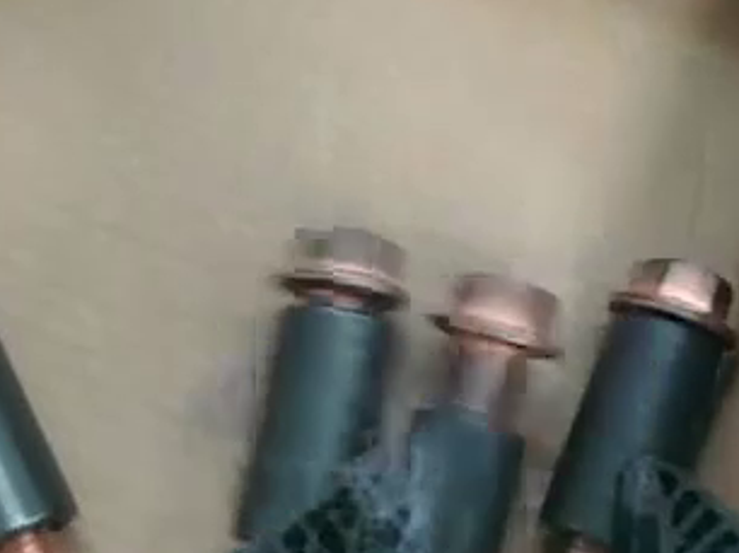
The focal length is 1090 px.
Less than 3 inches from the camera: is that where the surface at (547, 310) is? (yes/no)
no
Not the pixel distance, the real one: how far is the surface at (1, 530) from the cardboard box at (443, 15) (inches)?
roughly 4.3 inches
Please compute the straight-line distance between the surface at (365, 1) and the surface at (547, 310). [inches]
roughly 2.7 inches
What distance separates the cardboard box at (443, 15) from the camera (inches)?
roughly 7.6 inches
